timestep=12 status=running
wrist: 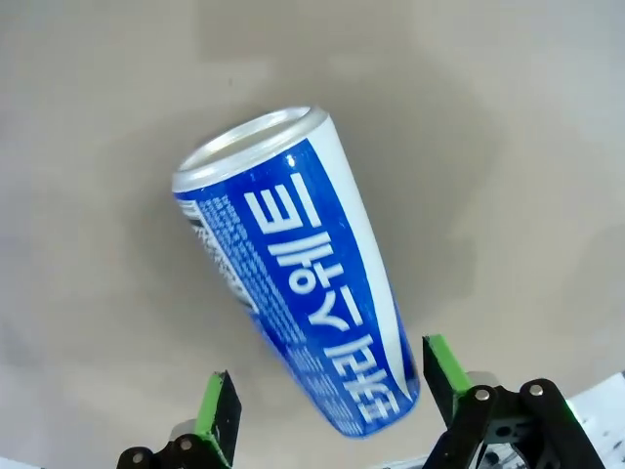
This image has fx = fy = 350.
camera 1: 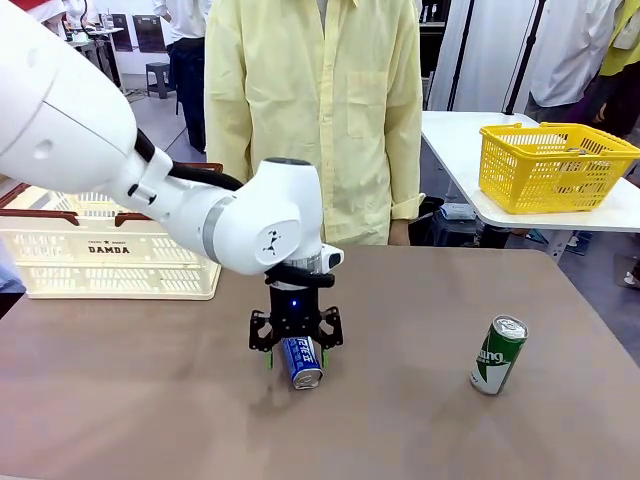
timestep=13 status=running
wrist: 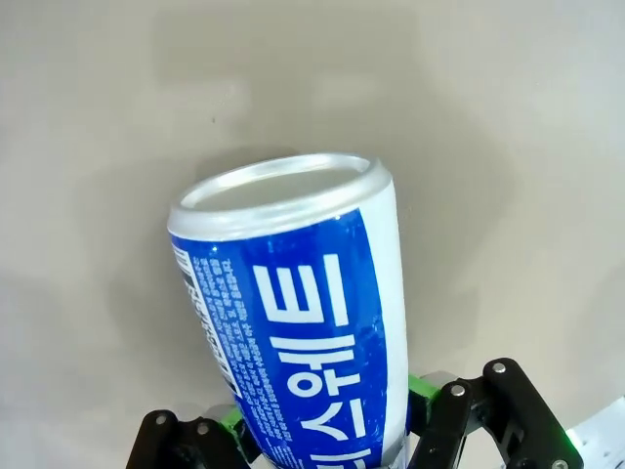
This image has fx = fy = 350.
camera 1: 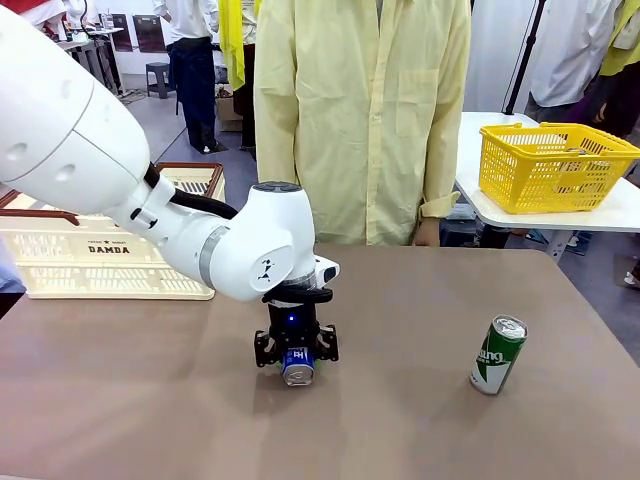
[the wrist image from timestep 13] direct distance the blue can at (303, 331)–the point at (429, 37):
8.9 cm.
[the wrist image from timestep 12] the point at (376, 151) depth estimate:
12.7 cm.
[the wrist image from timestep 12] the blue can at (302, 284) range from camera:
10.4 cm.
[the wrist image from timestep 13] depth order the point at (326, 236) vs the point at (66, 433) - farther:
The point at (66, 433).
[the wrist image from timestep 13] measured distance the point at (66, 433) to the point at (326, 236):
16.4 cm.
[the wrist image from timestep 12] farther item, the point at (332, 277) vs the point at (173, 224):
The point at (173, 224).
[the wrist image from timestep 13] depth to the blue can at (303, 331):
7.1 cm.
